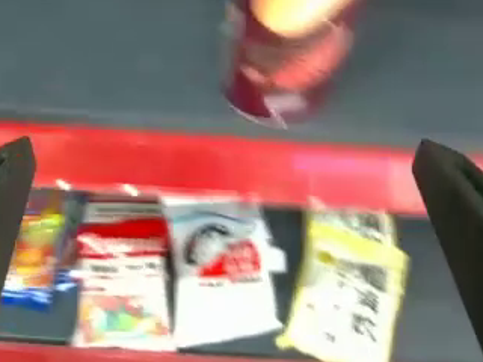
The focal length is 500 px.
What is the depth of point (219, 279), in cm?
65.2
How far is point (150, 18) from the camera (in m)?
0.37
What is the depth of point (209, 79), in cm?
32.3
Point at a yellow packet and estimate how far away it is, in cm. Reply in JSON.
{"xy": [352, 279], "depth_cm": 67.3}
